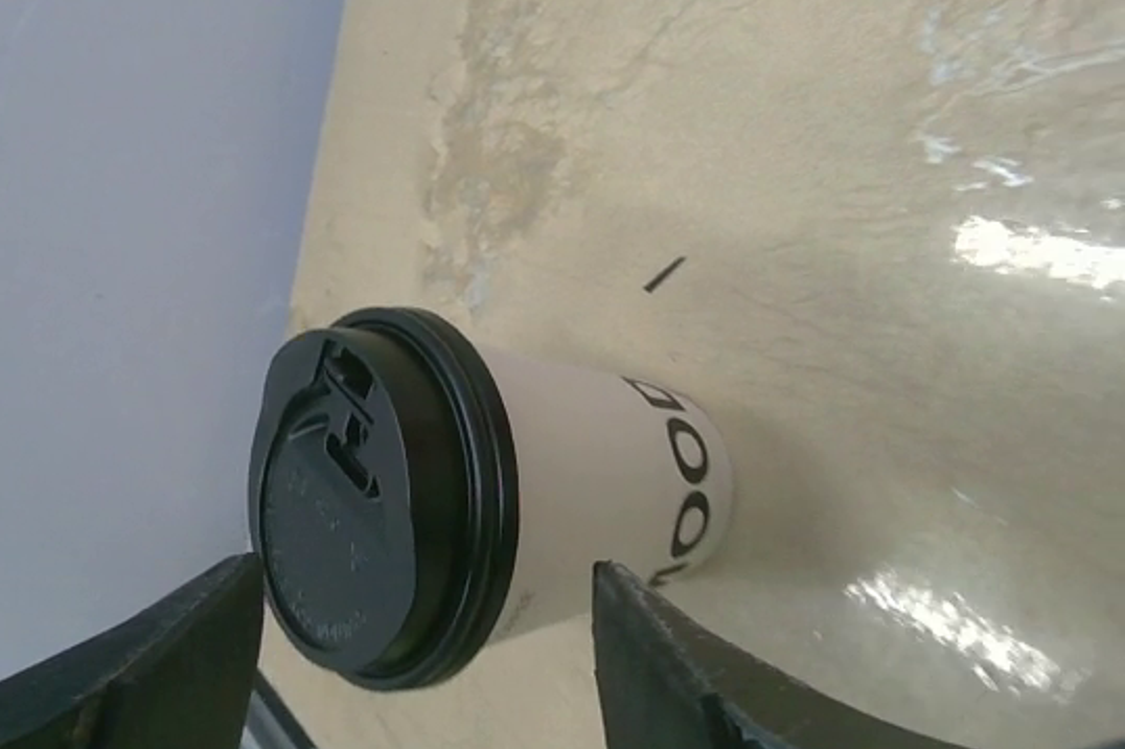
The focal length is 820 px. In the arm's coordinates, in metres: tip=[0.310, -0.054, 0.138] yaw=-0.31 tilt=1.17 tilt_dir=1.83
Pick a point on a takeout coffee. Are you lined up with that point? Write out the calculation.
Takeout coffee: pixel (498, 492)
Where the gripper would land if it went straight down: (516, 574)
Gap right in the picture ≈ -0.003 m
Gap up in the picture ≈ 0.016 m
Picture right, in the arm's axes = (cos(yaw), sin(yaw)) = (cos(-0.31), sin(-0.31)) = (0.952, -0.305)
Picture up, in the arm's axes = (-sin(yaw), cos(yaw)) = (0.305, 0.952)
Move = gap right · picture right + gap up · picture up = -0.003 · (0.952, -0.305) + 0.016 · (0.305, 0.952) = (0.002, 0.016) m
New position = tip + move = (0.310, -0.054) + (0.002, 0.016) = (0.312, -0.038) m
Distance to move = √(0.002² + 0.016²) = 0.016 m
Lined up (within 0.02 m)? 0.016 < 0.02, so yes
